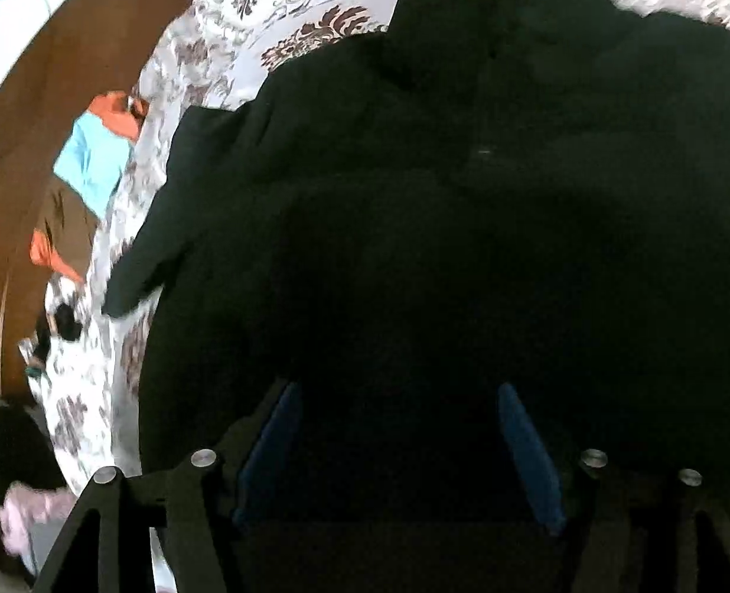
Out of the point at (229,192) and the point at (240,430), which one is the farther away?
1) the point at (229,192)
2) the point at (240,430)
1
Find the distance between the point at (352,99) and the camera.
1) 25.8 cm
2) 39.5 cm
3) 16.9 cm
1
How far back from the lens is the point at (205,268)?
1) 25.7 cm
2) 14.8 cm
1
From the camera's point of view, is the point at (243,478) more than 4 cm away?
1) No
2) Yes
2
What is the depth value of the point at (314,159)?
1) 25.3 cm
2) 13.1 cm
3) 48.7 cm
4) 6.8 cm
1
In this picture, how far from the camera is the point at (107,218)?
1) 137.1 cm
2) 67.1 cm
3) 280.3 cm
2
